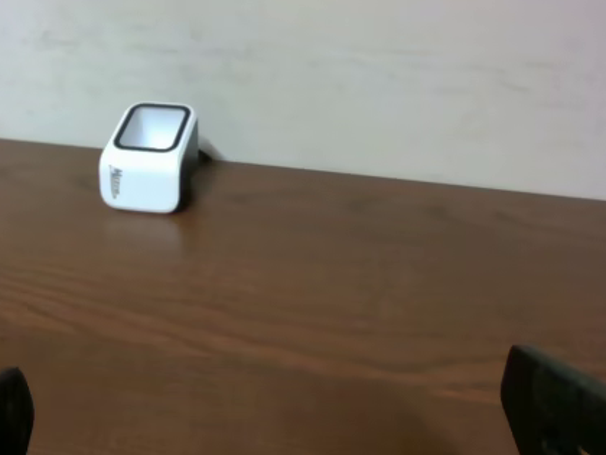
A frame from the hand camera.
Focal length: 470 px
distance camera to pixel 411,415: 295 mm
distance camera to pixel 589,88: 527 mm
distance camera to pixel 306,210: 516 mm
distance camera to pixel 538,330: 373 mm
